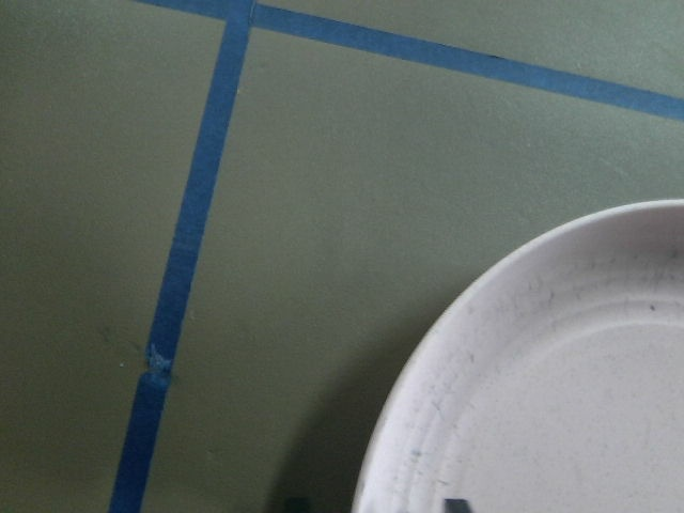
Operator: Give the depth of the point at [574, 73] relative to the camera. Report lengths in inches.
Robot: 8.0
Operator: Along the viewing direction, how far away is the point at [492, 357]? Report lengths in inches.
Robot: 6.4
Operator: What depth does the camera see the point at [217, 94] at? Report lengths in inches.
Robot: 7.3
